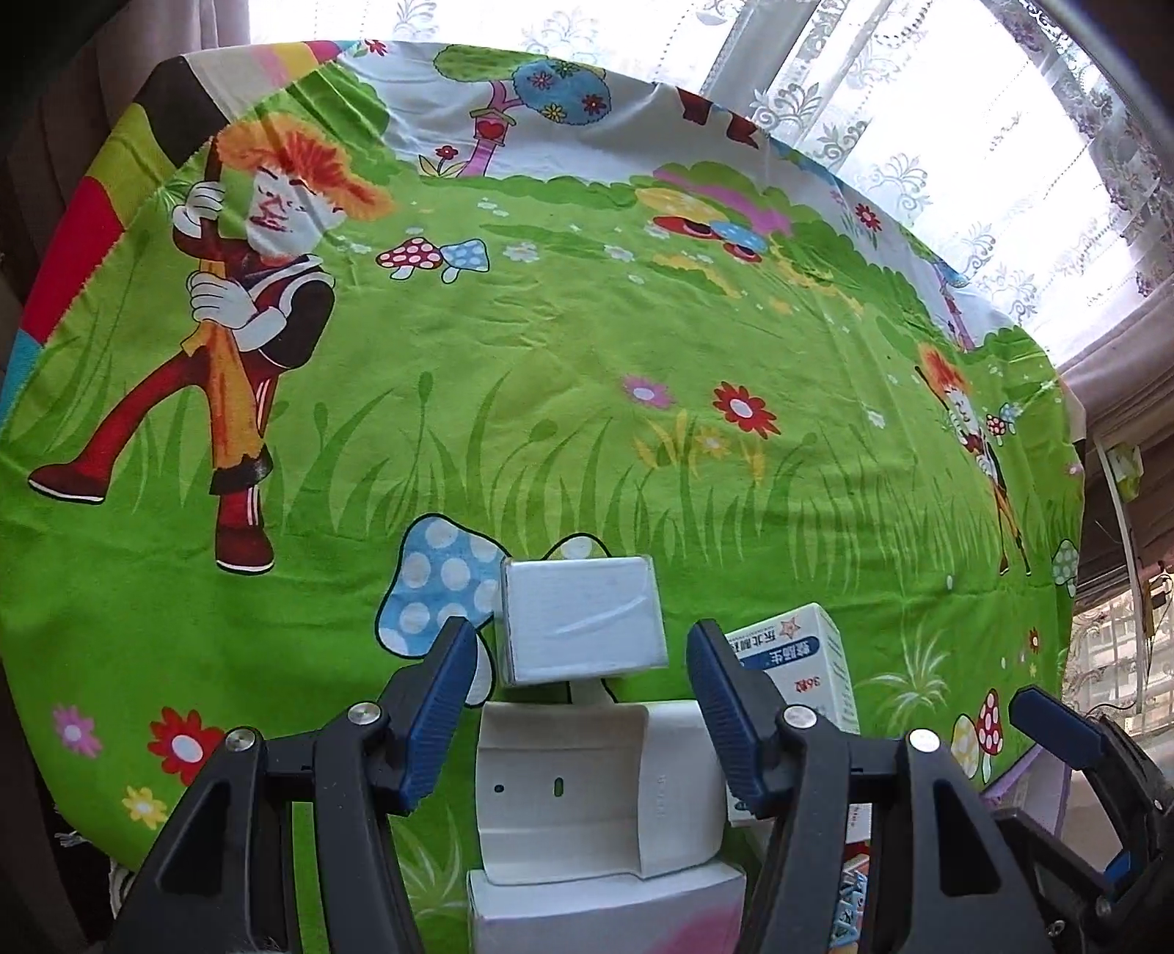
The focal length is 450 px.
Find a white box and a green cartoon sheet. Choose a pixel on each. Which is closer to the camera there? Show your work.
White box: pixel (572, 617), depth ≈ 11.9 cm
Green cartoon sheet: pixel (450, 310), depth ≈ 19.9 cm
Depths: 11.9 < 19.9
Closer: white box
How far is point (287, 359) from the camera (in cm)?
16.5
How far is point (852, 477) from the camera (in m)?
0.231
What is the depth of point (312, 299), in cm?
18.0
